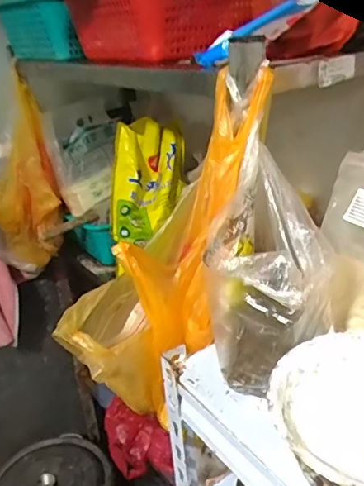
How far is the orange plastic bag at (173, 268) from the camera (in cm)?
54.4
